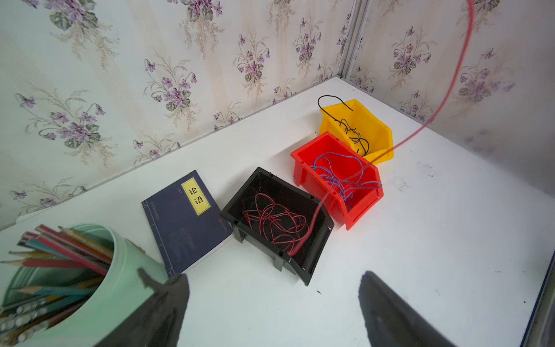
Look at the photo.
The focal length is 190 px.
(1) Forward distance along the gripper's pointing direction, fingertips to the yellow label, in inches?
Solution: Around 12.2 inches
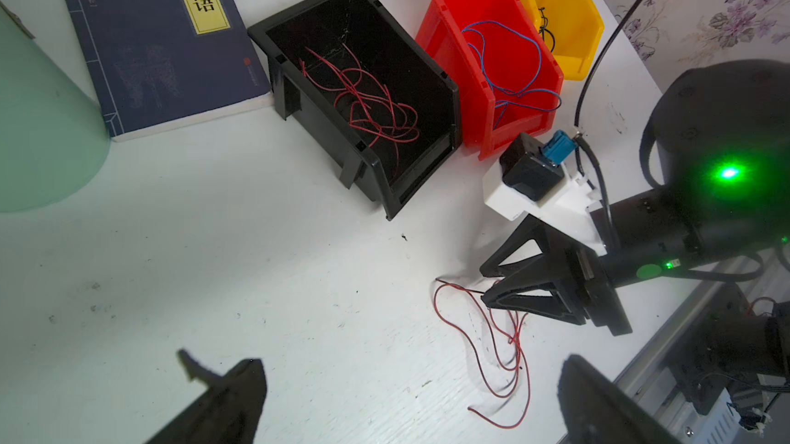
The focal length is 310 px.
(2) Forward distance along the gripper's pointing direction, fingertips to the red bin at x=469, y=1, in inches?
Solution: Around 14.4 inches
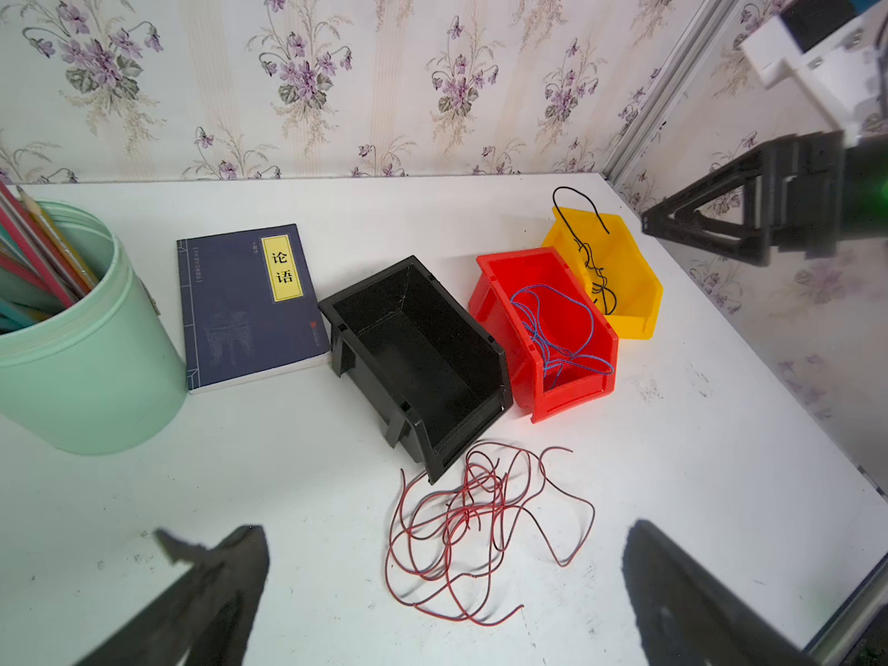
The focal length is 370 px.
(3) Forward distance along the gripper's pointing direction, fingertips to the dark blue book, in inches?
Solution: Around 10.9 inches
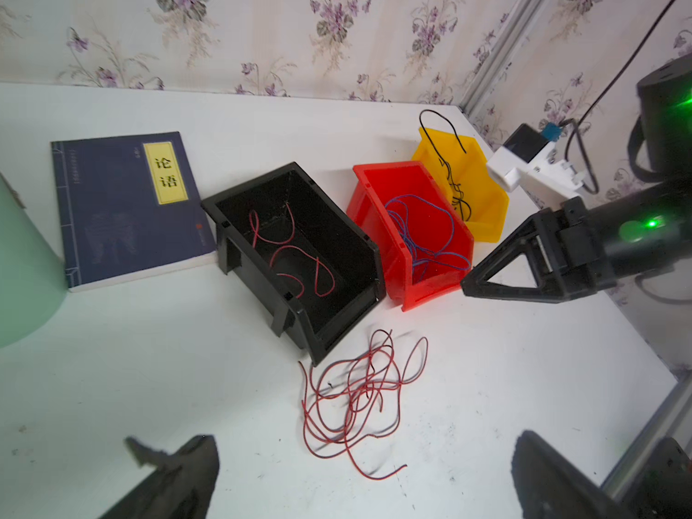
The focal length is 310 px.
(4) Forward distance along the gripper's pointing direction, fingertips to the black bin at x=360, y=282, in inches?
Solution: Around 10.6 inches
